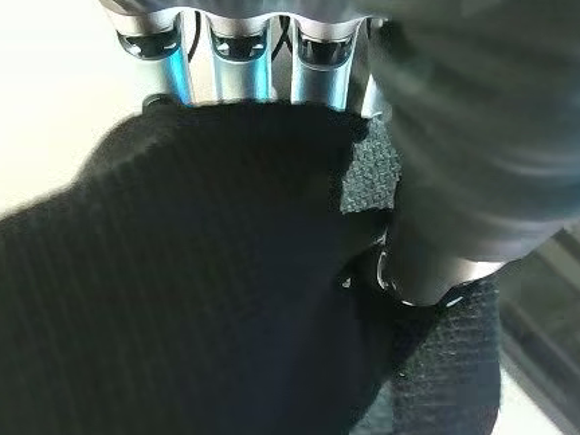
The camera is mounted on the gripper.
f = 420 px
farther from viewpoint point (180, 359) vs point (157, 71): Point (157, 71)
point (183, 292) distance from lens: 65 millimeters
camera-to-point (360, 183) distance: 88 millimeters
